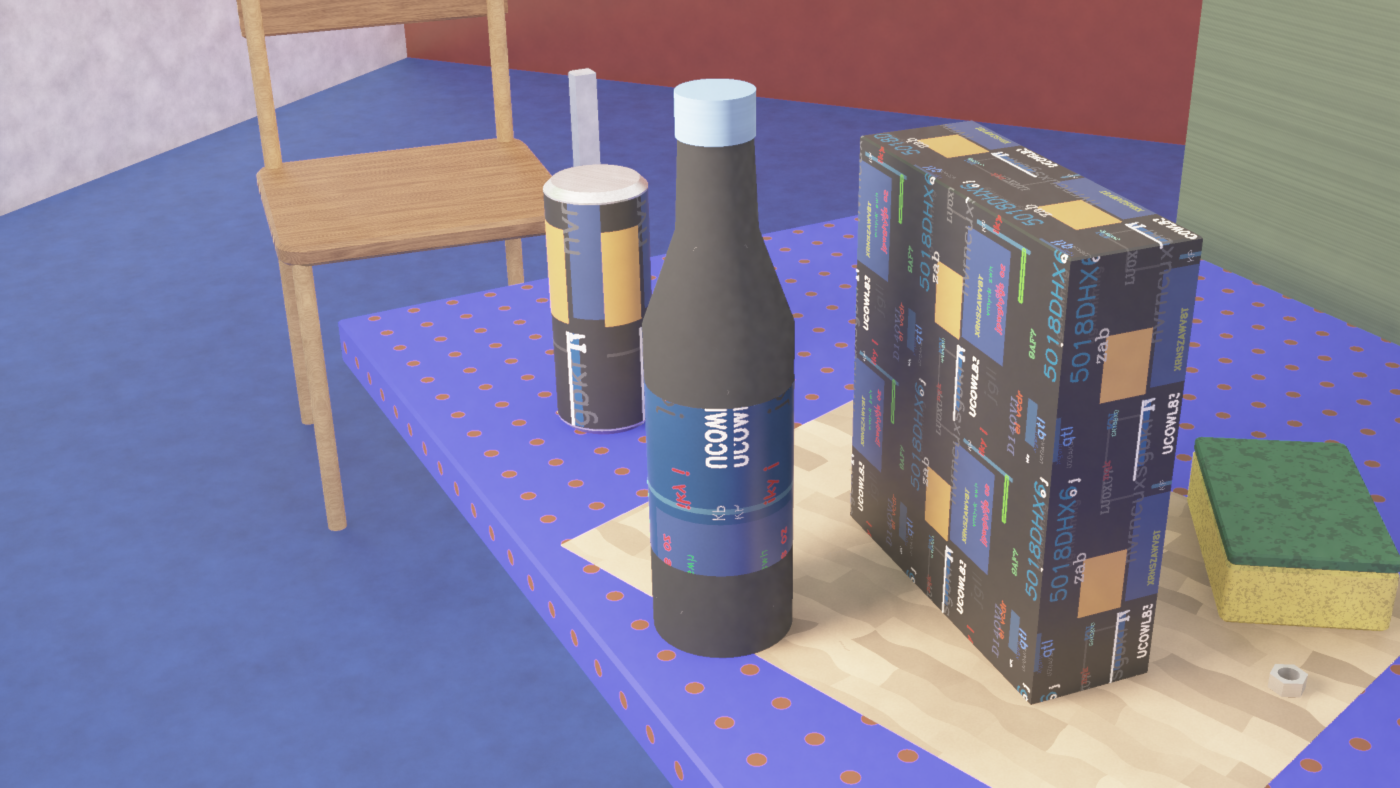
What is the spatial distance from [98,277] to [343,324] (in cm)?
263.4

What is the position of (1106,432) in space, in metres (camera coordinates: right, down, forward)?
(0.148, 0.014, 0.577)

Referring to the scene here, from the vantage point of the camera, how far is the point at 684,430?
2.003 feet

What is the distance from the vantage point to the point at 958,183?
0.612m

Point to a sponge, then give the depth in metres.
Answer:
[1291,535], 0.665 metres

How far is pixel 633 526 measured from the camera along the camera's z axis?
750 mm

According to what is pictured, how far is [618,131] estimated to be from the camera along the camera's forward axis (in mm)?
4276

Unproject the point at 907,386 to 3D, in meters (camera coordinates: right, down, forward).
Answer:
(0.088, -0.003, 0.672)

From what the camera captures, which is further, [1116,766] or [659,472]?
[659,472]

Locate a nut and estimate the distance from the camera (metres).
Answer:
[1287, 680], 0.622 metres

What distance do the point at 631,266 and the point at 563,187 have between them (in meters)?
0.052

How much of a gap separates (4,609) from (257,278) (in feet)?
4.103

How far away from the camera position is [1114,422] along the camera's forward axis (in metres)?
0.576

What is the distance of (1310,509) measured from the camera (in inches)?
26.93

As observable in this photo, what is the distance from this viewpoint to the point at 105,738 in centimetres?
196.8

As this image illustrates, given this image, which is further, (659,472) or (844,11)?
(844,11)

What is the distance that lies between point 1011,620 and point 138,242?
3.284 m

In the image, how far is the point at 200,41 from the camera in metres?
4.231

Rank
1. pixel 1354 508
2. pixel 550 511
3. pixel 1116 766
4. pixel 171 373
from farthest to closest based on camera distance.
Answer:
pixel 171 373 → pixel 550 511 → pixel 1354 508 → pixel 1116 766
